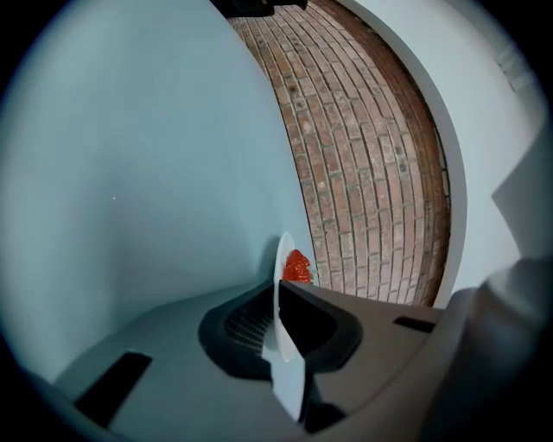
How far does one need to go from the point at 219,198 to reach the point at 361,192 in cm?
53.0

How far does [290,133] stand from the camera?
18.95 inches

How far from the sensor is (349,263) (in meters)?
0.515

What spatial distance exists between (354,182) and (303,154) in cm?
22.8

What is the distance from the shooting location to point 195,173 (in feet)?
0.219

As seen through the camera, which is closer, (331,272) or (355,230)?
(355,230)

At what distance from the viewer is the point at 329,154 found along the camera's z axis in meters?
0.458

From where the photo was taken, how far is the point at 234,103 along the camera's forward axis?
12.0 centimetres

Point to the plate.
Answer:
[282,258]

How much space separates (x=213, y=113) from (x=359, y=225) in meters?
0.562

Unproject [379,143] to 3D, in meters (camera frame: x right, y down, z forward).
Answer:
(0.405, -0.294, 0.388)

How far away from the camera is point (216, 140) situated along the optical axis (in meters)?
0.087

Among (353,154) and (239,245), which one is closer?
(239,245)

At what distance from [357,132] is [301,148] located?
0.236 metres

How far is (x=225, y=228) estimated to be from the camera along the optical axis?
0.280ft

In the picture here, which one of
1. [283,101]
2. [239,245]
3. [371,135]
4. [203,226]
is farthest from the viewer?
[283,101]

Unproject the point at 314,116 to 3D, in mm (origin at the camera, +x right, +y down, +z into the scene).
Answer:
(155, -415, 441)

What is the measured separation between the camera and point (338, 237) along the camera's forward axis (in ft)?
1.676
